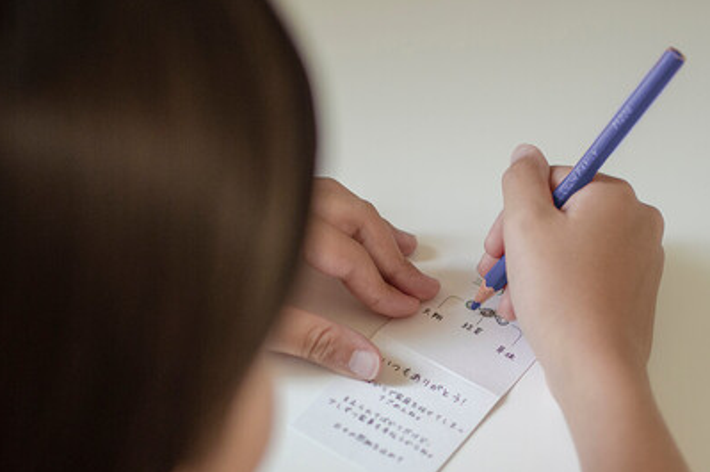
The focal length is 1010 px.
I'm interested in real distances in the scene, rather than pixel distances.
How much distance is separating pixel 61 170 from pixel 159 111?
0.10ft

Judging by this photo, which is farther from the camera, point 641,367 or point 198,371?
point 641,367

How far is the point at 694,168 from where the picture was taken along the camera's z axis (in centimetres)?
70

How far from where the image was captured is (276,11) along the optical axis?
324 millimetres

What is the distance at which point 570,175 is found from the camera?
611mm

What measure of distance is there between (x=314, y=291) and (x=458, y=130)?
18cm

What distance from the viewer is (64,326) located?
0.27 meters

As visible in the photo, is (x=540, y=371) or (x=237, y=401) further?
(x=540, y=371)

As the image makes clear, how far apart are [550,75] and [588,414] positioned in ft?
1.10

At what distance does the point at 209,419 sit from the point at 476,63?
536mm

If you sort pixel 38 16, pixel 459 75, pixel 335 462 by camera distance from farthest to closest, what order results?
pixel 459 75 > pixel 335 462 > pixel 38 16

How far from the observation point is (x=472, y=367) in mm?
591

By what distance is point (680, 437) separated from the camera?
538mm

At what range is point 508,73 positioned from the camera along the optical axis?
786mm

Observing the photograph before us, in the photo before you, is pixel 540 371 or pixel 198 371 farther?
pixel 540 371

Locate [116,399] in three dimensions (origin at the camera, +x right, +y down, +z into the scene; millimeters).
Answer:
(-67, 46, 289)

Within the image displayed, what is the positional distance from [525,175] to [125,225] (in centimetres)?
39

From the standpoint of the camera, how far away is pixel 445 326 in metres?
0.62

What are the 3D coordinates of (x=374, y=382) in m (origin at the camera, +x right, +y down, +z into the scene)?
(0.01, 0.08, 0.59)

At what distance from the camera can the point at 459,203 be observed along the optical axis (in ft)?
2.26

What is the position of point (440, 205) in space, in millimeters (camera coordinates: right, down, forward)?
(58, -21, 689)

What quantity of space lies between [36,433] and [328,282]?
1.22 ft

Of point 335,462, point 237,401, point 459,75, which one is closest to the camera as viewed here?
point 237,401
